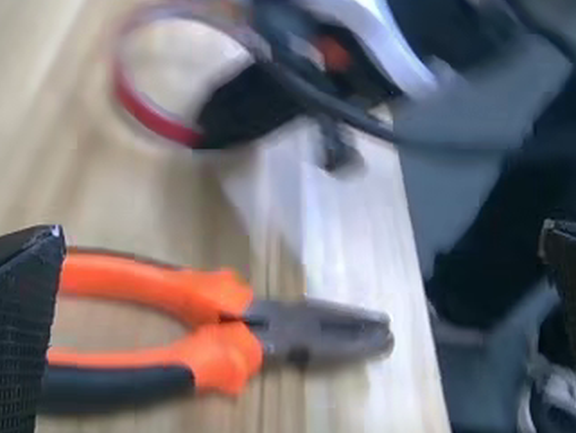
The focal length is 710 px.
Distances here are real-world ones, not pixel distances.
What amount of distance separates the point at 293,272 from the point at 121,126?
0.11 metres

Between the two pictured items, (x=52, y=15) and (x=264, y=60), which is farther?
(x=52, y=15)

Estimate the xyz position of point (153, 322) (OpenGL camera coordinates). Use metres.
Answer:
(-0.049, -0.039, -0.261)

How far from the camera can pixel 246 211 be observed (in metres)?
0.31

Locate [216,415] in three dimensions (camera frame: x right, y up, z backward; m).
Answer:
(-0.024, -0.066, -0.239)

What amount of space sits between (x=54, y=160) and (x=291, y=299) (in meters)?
0.12

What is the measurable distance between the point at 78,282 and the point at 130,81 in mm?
135

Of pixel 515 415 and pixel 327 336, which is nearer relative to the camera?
pixel 327 336

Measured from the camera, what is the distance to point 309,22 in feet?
0.78

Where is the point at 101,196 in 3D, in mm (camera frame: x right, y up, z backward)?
(-80, 9, -300)

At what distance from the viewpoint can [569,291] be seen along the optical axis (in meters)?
0.10

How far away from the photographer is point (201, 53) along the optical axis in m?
0.40

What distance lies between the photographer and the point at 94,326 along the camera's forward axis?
0.831 feet

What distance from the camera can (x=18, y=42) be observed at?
1.202ft

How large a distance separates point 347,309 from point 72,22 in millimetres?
240

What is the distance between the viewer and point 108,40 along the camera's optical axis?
389 millimetres

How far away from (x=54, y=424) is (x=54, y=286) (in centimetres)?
14.1

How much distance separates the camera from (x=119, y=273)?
259mm

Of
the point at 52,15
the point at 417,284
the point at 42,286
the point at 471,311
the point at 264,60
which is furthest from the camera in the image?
the point at 471,311

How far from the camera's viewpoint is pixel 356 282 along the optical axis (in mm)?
300

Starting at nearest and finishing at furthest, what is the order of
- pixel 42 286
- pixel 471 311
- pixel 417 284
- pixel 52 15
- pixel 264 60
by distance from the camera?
pixel 42 286 < pixel 264 60 < pixel 417 284 < pixel 52 15 < pixel 471 311

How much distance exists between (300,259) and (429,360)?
6.5cm
